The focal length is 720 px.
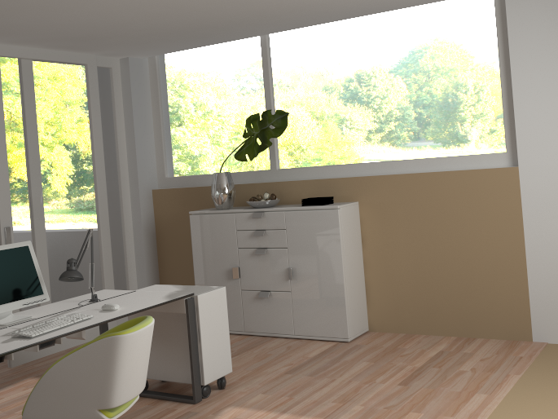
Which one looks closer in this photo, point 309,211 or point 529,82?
point 529,82

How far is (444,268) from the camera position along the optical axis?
5693mm

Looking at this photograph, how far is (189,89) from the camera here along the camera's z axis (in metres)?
7.00

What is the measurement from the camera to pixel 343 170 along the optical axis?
20.3 ft

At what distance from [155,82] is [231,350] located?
290 cm

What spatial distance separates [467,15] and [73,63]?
350 centimetres

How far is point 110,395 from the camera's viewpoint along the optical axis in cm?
316

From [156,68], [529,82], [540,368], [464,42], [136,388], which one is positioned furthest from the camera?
[156,68]

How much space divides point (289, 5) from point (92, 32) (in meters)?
1.62

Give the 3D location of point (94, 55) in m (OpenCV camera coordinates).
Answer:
(-1.74, -1.45, 6.71)

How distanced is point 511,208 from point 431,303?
3.32 ft

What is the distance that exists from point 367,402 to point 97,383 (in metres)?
1.85

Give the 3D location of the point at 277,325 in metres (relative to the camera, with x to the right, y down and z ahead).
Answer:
(-0.01, 0.97, 6.13)

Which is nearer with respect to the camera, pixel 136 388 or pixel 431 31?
pixel 136 388

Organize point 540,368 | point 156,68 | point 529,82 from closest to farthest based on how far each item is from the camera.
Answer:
1. point 540,368
2. point 529,82
3. point 156,68

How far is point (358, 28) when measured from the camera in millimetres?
5982

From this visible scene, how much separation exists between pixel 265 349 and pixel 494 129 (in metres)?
2.49

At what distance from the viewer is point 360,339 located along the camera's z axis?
5872mm

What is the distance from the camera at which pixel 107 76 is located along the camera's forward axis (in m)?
6.94

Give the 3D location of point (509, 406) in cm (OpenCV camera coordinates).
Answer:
(131, 111, 414)

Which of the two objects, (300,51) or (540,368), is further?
(300,51)

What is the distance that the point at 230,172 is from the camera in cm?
646

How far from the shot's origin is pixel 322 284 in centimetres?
586
